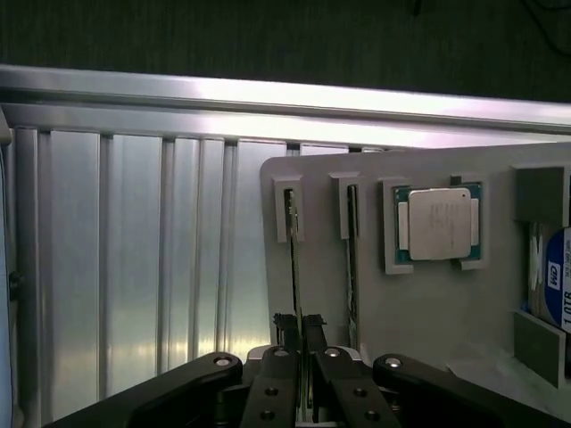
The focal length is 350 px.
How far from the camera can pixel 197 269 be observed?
0.232 m

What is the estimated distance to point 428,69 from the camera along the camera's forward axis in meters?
1.040

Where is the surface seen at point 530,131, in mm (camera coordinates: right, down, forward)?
(159, -56, 225)

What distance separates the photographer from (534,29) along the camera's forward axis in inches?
41.36

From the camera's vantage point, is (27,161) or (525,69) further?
(525,69)

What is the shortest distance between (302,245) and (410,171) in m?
0.082

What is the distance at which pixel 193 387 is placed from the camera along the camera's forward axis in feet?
0.291

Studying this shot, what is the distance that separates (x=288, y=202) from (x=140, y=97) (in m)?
0.115

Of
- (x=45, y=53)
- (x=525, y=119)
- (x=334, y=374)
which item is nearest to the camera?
(x=334, y=374)

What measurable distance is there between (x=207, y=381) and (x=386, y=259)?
0.481 ft

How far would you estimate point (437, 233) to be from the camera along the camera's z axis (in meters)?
0.208

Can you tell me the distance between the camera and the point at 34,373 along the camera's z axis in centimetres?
23.6

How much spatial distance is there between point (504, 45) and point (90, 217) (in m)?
1.253

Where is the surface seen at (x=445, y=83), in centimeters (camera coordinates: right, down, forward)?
(48.2, -40.4, 104.4)

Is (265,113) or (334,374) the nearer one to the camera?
(334,374)

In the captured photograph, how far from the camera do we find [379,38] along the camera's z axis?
103.2cm

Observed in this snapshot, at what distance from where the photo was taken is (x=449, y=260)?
22.2 centimetres

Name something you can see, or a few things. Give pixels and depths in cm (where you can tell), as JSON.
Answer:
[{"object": "grey holder", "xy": [429, 313], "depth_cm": 22.6}, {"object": "silver CPU", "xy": [438, 222], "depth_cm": 20.7}, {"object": "ram", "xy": [293, 258]}]
